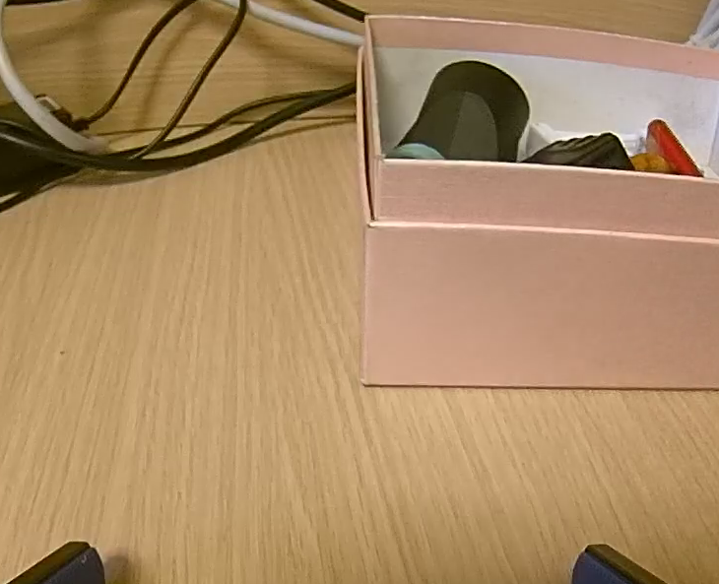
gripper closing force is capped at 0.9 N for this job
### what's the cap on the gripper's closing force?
the closing force is capped at 0.9 N.

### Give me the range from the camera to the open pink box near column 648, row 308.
19.2 cm

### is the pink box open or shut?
open at the top

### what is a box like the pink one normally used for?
it's normally used for storing or holding small things.

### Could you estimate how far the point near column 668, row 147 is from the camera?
30.5 cm

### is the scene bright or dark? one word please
bright

